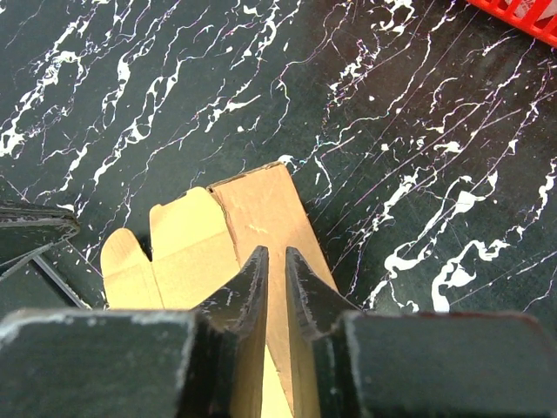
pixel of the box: (200, 244)
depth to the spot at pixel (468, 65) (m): 0.298
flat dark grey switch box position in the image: not in this picture
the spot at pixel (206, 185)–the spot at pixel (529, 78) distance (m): 0.298
